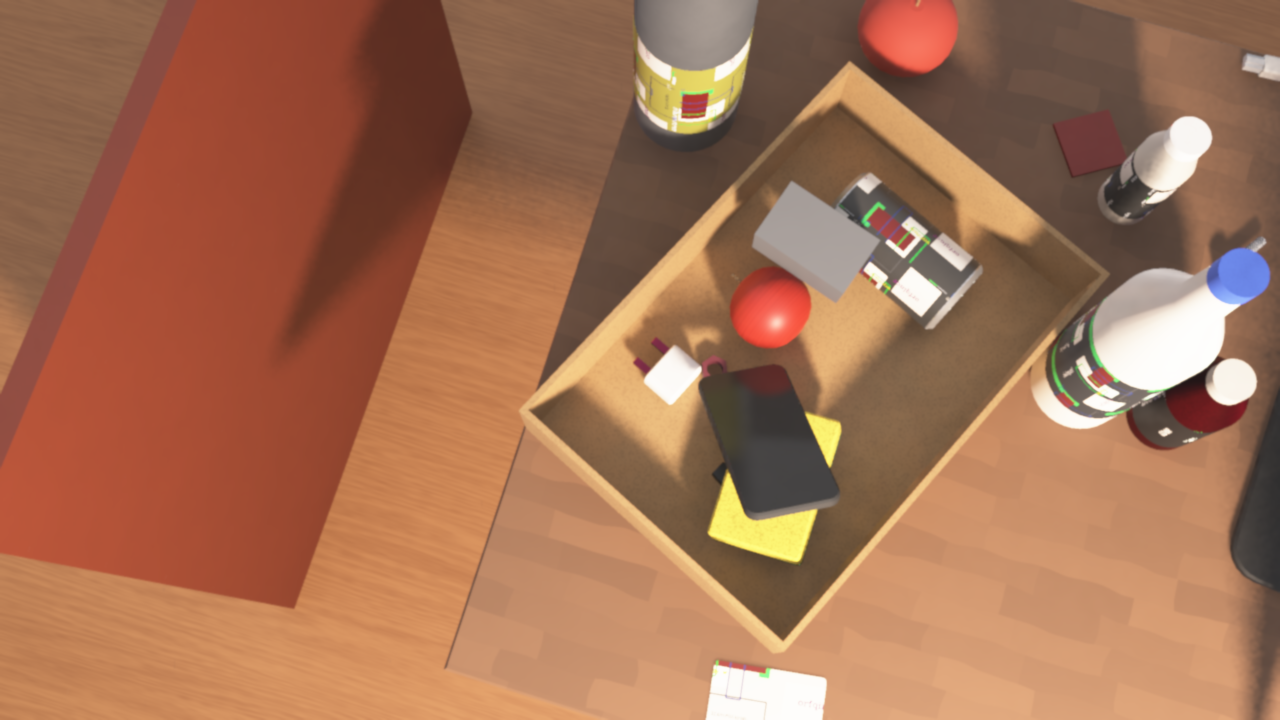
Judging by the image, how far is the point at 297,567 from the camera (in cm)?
166.5

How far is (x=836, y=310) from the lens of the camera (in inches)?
42.80

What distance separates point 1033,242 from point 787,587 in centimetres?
33.4

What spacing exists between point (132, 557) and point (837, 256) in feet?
2.119

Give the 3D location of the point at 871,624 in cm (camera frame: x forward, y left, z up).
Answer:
(103.3, -17.8, -20.4)

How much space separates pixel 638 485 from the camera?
3.457ft

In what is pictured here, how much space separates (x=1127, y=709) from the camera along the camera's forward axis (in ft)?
3.346

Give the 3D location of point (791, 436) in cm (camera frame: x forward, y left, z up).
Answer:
(98.6, -11.1, -5.6)

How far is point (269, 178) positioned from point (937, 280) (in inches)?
23.27

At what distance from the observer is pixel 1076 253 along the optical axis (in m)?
1.024

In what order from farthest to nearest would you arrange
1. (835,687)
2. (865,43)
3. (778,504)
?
(865,43), (835,687), (778,504)

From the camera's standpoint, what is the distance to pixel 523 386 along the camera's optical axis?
69.95 inches

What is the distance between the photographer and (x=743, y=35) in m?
0.949

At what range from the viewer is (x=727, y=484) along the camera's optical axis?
1013 mm

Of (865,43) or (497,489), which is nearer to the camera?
(865,43)

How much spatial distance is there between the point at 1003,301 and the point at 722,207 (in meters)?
0.247

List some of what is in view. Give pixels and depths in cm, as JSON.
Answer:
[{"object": "tile", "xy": [1090, 143], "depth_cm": 112.0}, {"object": "plug", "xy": [1263, 66], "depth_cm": 113.0}]

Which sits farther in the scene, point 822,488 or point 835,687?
point 835,687
